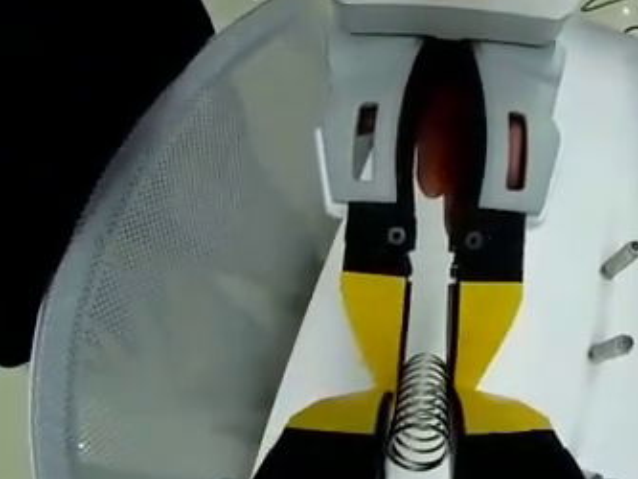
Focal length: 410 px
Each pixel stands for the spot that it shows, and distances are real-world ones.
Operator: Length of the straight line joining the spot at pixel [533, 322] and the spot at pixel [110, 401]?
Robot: 33.6 centimetres.
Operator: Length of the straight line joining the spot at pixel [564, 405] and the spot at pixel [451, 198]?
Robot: 23.7 centimetres.
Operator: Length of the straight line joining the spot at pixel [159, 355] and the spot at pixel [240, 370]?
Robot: 9.0 centimetres.
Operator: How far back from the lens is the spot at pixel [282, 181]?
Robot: 37.9 centimetres.
